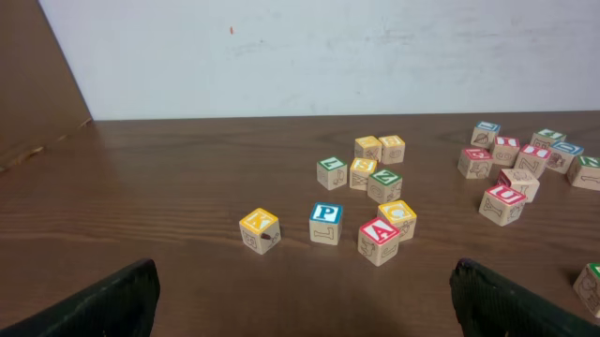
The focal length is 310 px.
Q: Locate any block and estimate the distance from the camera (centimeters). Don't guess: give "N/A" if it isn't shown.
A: (377, 240), 28.1 cm
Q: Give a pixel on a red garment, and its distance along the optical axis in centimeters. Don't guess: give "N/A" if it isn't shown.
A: N/A
